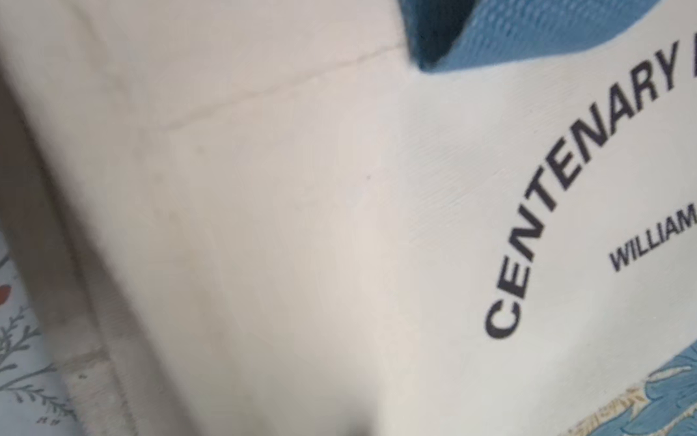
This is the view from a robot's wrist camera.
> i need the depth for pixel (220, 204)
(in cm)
Pixel (220, 204) sits about 7.0 cm away.
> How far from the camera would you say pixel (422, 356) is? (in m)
I'd estimate 0.108 m.
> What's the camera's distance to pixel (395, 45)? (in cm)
Approximately 8.5 cm.
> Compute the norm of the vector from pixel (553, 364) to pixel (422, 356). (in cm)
Straight line: 5.3 cm.
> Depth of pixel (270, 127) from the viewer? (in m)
It's about 0.074 m away.
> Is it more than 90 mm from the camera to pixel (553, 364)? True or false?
True.
